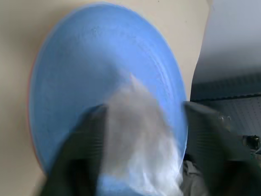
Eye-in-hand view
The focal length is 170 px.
Q1. Of the point at (50, 75) and the point at (115, 55), which one is farther from the camera?
A1. point at (115, 55)

Q2. From this vantage point, how far off is the point at (255, 68) (inches)?
A2. 33.3

Q3. Estimate the real-world distance between the point at (50, 75) and the point at (165, 91). I need it in inches.
A3. 6.0

Q4. How far into the scene is the point at (92, 125), counting from the camera (inches)?
A4. 3.0

Q5. The point at (225, 127) — depth (inches)?
A5. 2.9

Q6. What's the depth of the point at (81, 124) in this frame (inches)?
A6. 3.0

Q7. I'd like to know the distance between the point at (225, 127) and the point at (92, 125). I need it in inches.
A7. 2.4

Q8. If I'm looking through this camera, how far away is the point at (165, 91) (inches)?
A8. 9.0

